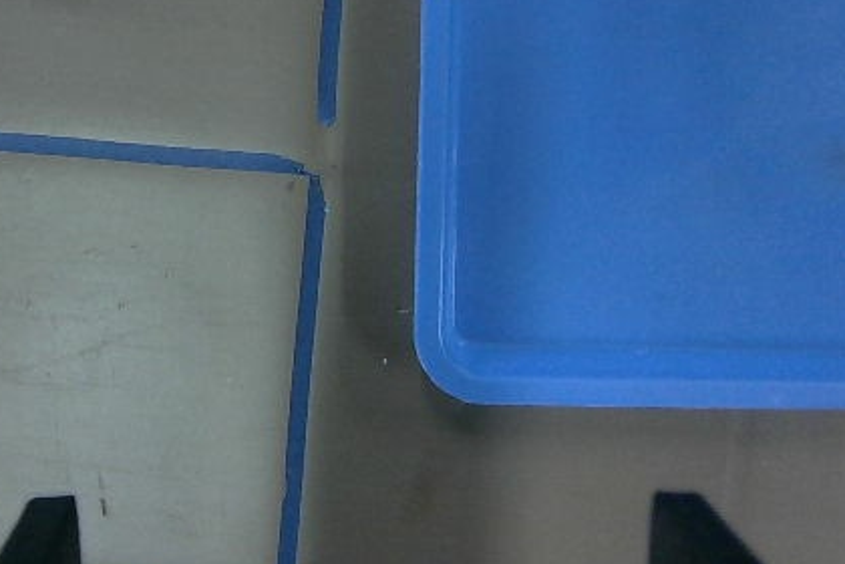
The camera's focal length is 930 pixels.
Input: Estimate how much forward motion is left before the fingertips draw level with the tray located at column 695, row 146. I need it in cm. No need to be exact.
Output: 35 cm
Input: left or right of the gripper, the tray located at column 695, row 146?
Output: right
